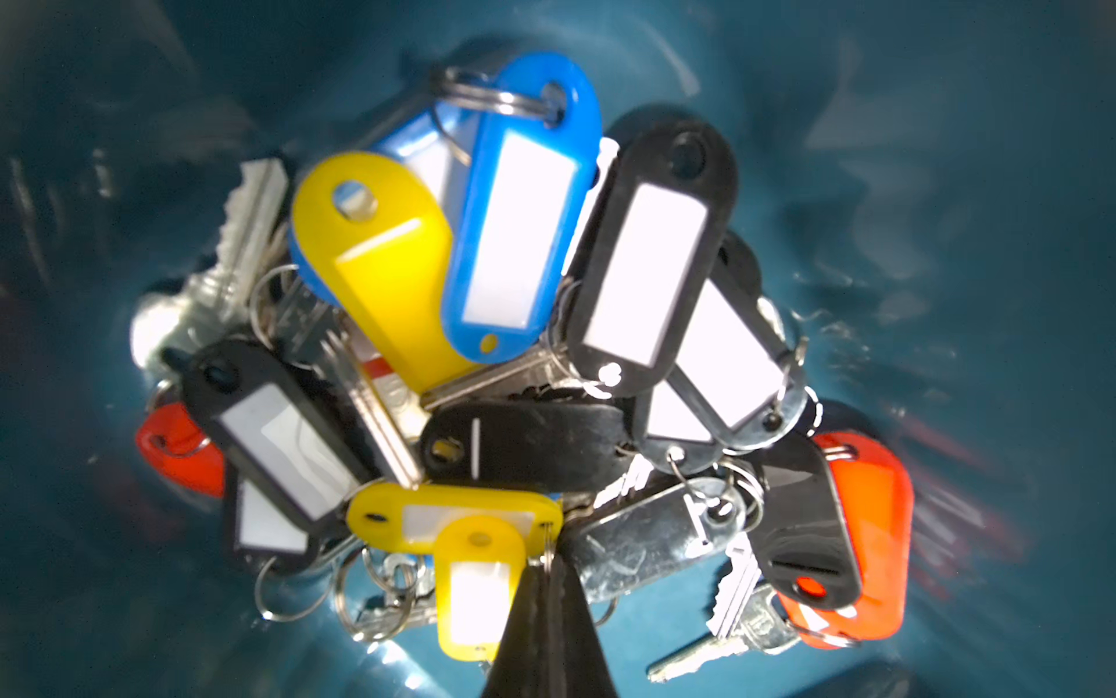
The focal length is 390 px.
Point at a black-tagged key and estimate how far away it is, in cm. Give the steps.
Location: (672, 195)
Edge pixels: (594, 238), (707, 275)
Apparent size = sqrt((707 - 594)^2 + (275 - 238)^2) = 119 px
True size ≈ 2.2 cm
Depth = focal length * true size / apparent size = 390 * 2.2 / 119 = 7.2 cm
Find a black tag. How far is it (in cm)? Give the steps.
Location: (529, 444)
Edge pixels: (420, 444), (617, 447)
Apparent size = sqrt((617 - 420)^2 + (447 - 444)^2) = 197 px
True size ≈ 4.3 cm
Depth = focal length * true size / apparent size = 390 * 4.3 / 197 = 8.5 cm
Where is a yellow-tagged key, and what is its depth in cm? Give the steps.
Location: (374, 236)
Edge pixels: (343, 306), (449, 226)
Apparent size = sqrt((449 - 343)^2 + (306 - 226)^2) = 133 px
True size ≈ 2.1 cm
Depth = focal length * true size / apparent size = 390 * 2.1 / 133 = 6.2 cm
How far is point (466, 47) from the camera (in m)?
0.07
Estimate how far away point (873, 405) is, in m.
0.08
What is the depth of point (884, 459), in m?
0.08
